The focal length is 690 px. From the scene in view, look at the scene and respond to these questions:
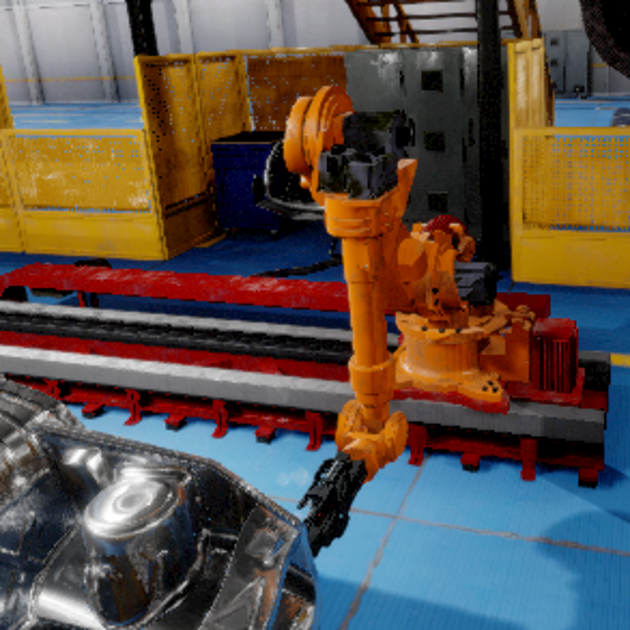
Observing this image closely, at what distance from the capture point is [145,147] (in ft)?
25.4

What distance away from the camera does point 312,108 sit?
2656 mm

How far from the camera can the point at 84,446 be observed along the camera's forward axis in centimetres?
244

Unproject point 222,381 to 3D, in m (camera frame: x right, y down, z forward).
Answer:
(-0.52, 0.38, 4.48)

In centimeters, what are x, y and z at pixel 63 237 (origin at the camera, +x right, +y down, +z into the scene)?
(-289, -99, 878)

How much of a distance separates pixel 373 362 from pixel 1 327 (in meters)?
4.19

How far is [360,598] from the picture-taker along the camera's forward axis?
323 centimetres

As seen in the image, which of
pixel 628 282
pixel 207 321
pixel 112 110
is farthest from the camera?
pixel 112 110

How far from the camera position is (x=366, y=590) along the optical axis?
10.7ft

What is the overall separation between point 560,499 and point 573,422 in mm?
404

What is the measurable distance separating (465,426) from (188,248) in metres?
5.44

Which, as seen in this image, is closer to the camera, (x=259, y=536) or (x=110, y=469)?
(x=259, y=536)

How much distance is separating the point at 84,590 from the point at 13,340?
4155 millimetres

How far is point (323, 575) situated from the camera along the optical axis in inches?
134

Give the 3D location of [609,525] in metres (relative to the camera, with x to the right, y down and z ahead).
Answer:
(1.47, 1.03, 3.36)

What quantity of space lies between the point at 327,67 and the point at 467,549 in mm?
6745

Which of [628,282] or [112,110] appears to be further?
[112,110]

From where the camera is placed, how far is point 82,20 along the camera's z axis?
2920cm

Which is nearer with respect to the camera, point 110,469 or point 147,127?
point 110,469

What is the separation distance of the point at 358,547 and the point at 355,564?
112mm

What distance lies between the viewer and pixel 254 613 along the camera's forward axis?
1949mm

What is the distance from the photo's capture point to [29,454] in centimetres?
243

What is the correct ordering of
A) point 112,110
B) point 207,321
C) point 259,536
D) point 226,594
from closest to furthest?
1. point 226,594
2. point 259,536
3. point 207,321
4. point 112,110
